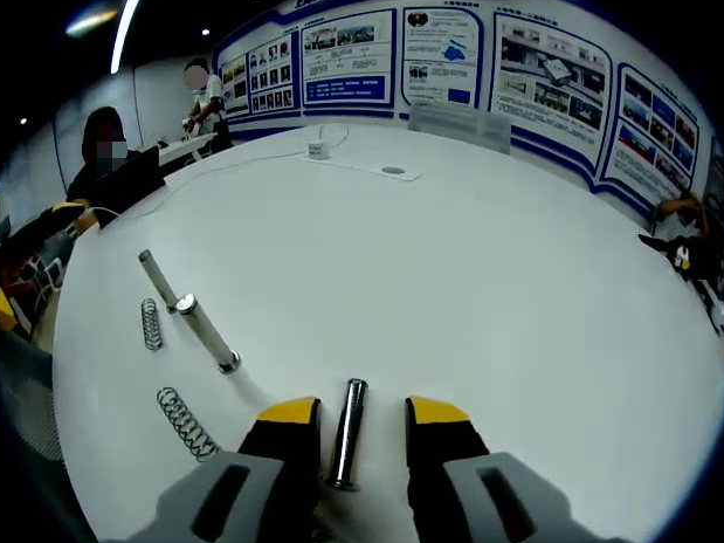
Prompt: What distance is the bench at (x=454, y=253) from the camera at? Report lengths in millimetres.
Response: Depth: 223 mm.

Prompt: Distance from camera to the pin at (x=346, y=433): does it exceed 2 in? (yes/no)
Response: yes

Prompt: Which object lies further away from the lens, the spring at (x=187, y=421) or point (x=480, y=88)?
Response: Point (x=480, y=88).

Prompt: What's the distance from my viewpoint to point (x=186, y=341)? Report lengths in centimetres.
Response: Approximately 14.3 cm.

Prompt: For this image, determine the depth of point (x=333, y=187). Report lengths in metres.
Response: About 0.344 m.

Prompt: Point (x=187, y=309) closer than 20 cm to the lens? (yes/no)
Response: yes

